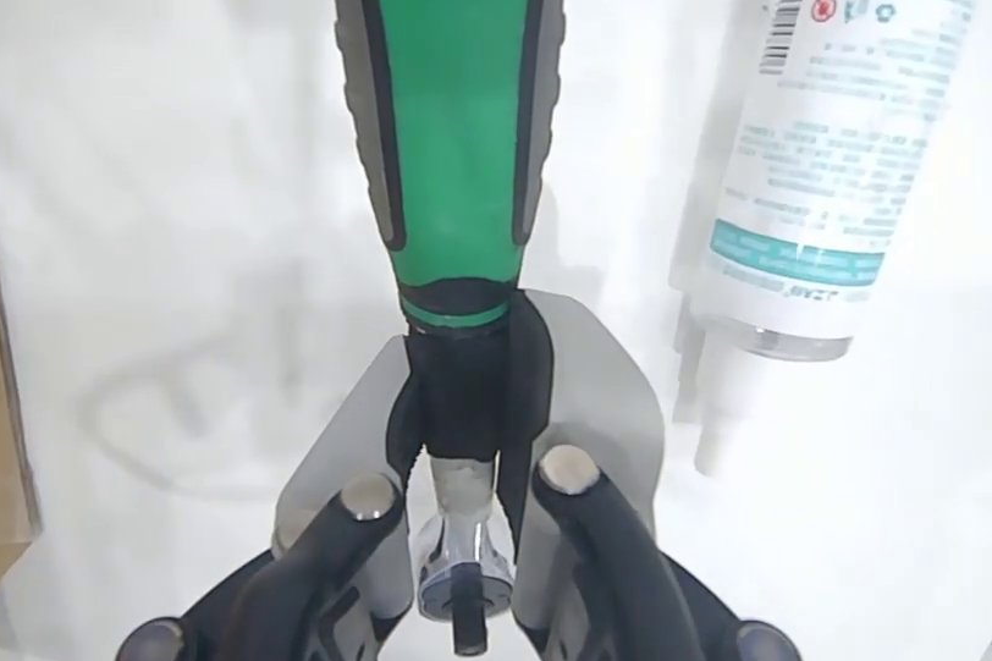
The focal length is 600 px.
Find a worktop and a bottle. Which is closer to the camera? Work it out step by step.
Worktop: at (149, 34), depth ~ 14.4 cm
Bottle: at (846, 120), depth ~ 11.6 cm
Comparison: 11.6 < 14.4
Closer: bottle
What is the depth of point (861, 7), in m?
0.108
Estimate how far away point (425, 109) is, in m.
0.073
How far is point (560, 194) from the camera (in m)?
0.160
